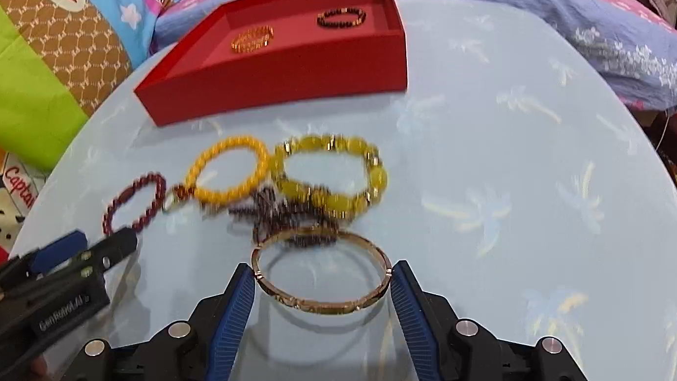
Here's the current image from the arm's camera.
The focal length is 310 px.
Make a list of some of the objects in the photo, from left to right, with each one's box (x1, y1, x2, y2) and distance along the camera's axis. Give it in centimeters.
dark brown bracelet: [102, 173, 167, 236]; 21.0 cm
dark brown bracelet: [228, 185, 339, 248]; 16.6 cm
gold bracelet: [231, 26, 274, 53]; 35.5 cm
gold bracelet: [270, 135, 388, 222]; 15.7 cm

